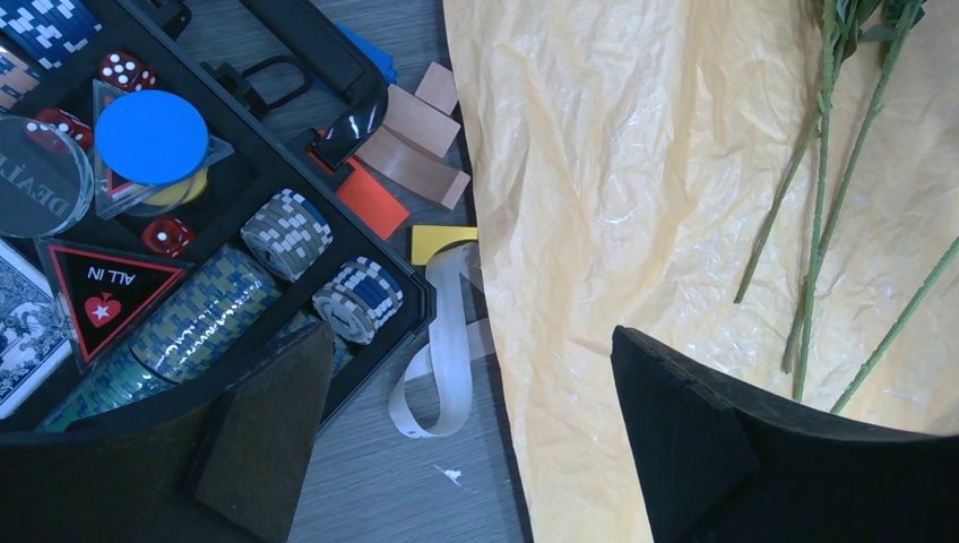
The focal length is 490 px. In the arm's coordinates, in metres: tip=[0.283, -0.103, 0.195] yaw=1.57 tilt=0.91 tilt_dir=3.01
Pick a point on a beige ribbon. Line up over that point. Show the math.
Beige ribbon: at (447, 362)
Going straight down, the gripper lands at: (434, 311)
Error right in the image ≈ 0.011 m
Error up in the image ≈ -0.034 m
Image right, in the arm's axes = (cos(yaw), sin(yaw)) = (cos(1.57), sin(1.57)) = (0.001, 1.000)
Image up, in the arm's axes = (-sin(yaw), cos(yaw)) = (-1.000, 0.001)
Move = error right × image right + error up × image up = 0.011 × (0.001, 1.000) + (-0.034) × (-1.000, 0.001) = (0.034, 0.011) m
New position = tip + move = (0.283, -0.103) + (0.034, 0.011) = (0.317, -0.092) m
Length of the move = √(0.034² + 0.011²) = 0.036 m
Already lined up (within 0.02 m)? 0.036 ≥ 0.02, so no
